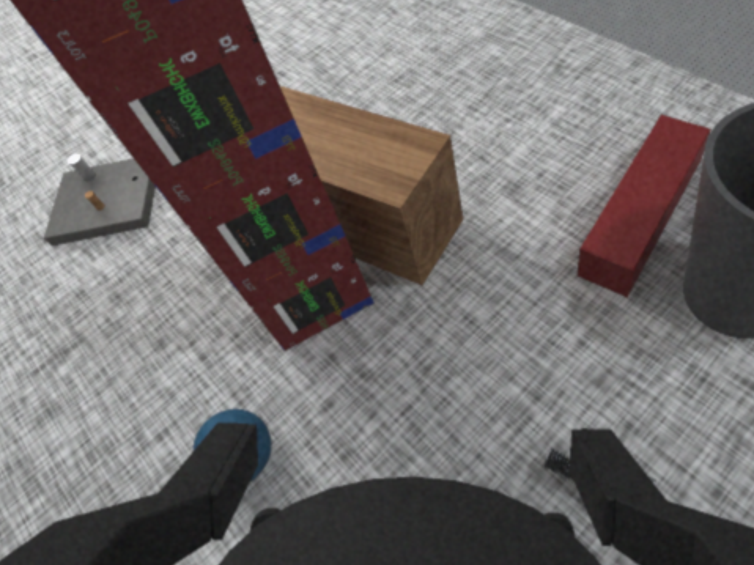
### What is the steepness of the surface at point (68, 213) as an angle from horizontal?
0 deg

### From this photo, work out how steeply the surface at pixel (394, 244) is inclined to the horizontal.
90 deg

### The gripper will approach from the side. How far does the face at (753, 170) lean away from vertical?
6 deg

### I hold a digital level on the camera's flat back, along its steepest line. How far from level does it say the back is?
34 deg

